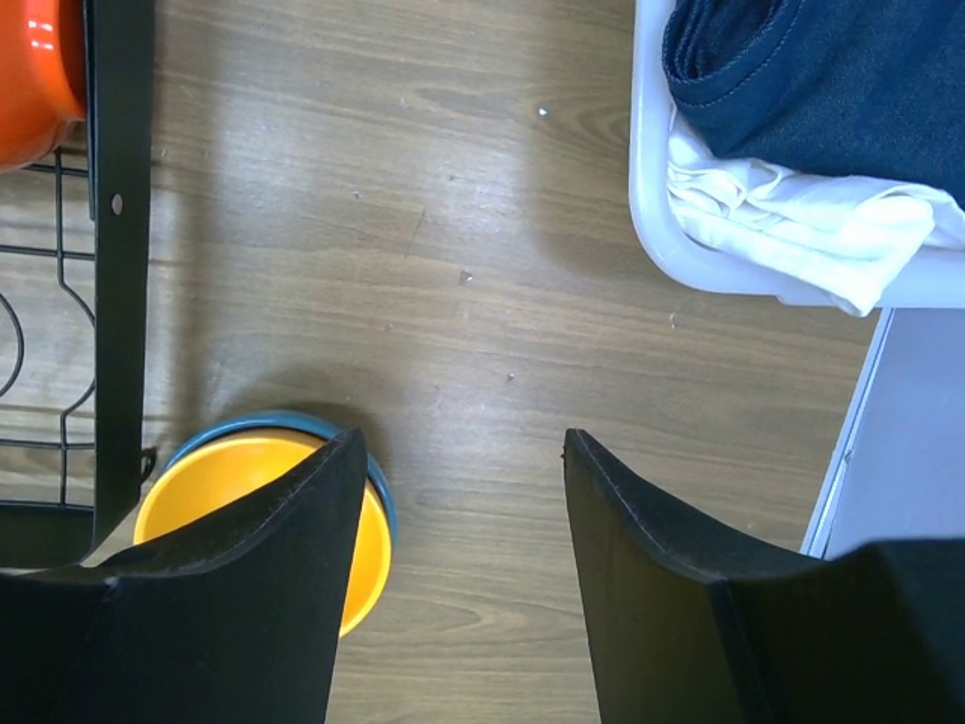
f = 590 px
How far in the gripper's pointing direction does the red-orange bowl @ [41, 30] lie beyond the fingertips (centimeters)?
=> 13.4 cm
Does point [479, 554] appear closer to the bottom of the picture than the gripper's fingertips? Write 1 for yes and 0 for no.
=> 1
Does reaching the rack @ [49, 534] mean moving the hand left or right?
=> Left
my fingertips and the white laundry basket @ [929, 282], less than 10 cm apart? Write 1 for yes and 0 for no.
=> 0
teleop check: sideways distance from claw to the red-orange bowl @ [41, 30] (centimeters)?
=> Left: 14.3 cm
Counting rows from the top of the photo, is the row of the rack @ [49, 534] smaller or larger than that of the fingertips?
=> Larger
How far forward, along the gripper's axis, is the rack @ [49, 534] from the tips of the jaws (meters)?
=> 0.036 m
